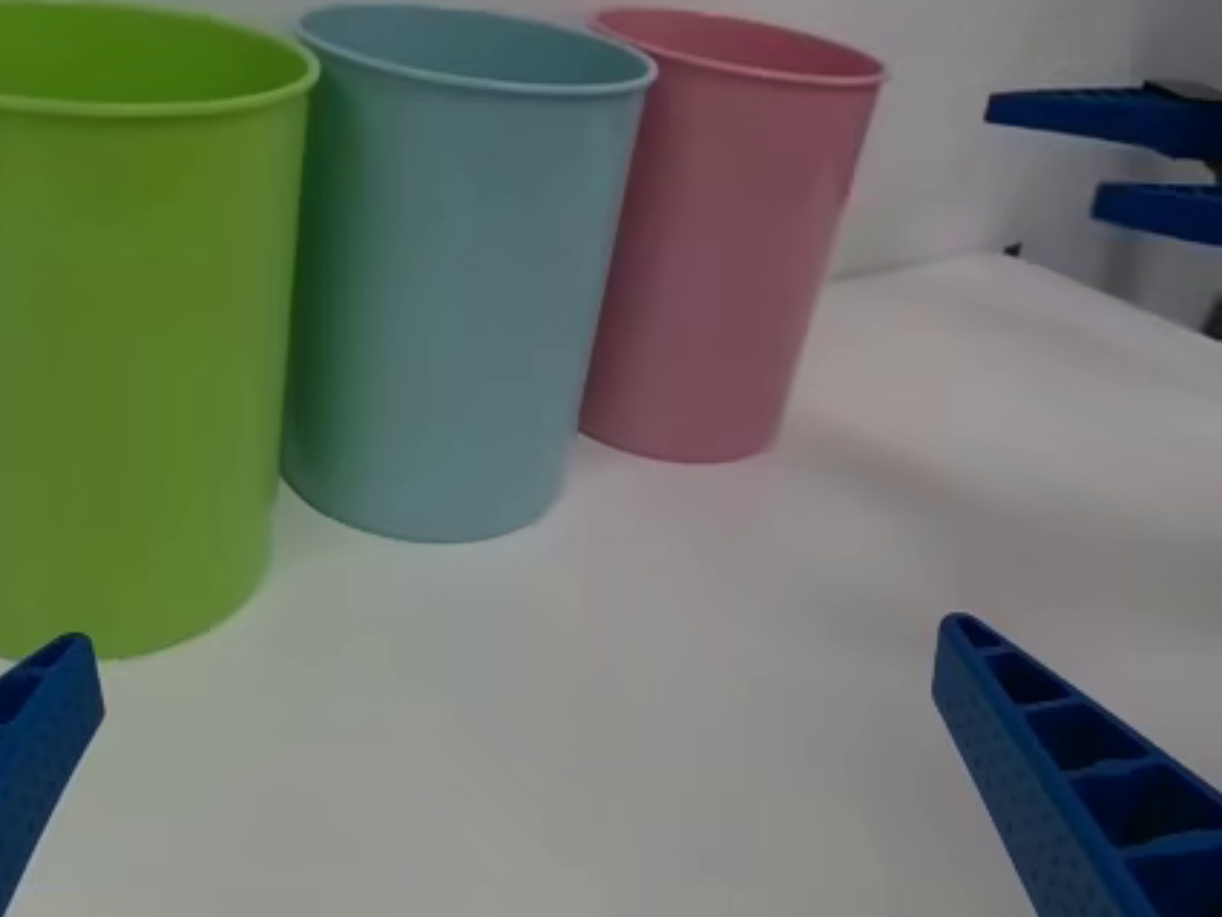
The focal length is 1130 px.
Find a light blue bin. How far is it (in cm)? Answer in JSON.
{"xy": [458, 222], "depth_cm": 46.4}
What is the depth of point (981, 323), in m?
0.890
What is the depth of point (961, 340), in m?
0.852
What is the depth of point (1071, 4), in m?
0.987
